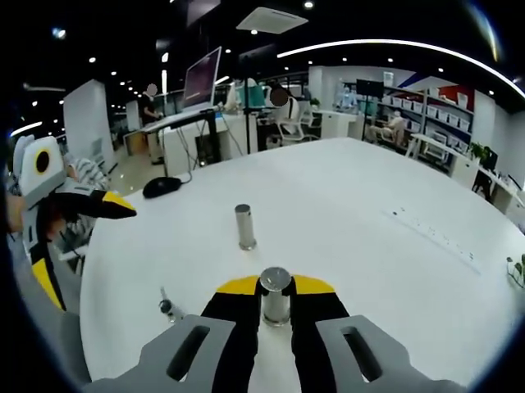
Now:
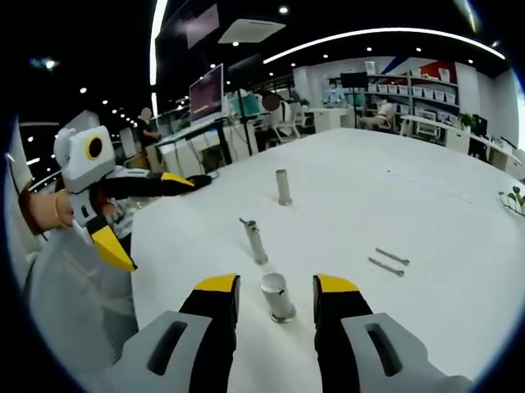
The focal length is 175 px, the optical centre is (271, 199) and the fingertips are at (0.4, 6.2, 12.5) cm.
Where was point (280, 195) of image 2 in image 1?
[241, 237]
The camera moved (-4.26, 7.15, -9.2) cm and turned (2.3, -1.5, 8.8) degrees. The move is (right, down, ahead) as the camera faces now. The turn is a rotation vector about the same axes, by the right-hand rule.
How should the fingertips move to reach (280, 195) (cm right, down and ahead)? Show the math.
Same point in image 1: (241, 237)
Lens distortion: small
Corrected for the turn = (241, 237) rotated by (-2.3, 1.5, -8.8) degrees = (252, 248)
Shift in y = 248 - 195 = 53 px
Pixels from centre = 248 - 199 = 49 px
Depth = (focal length * move down - pixels from centre * move ahead) / shift = (175 * 7.15 - 49 * (-9.2)) / 53 = (1251.25 - (-450.8)) / 53 = 1702.05 / 53 = 32.1 cm
Right of the camera ≈ 1.8 cm
Down from the camera ≈ -0.9 cm
Offset = (right, down, depth) - fingertips = (1.8, -0.9, 32.1) - (0.4, 6.2, 12.5) = (1.4, -7.1, 19.6) cm
Between the fingers? no
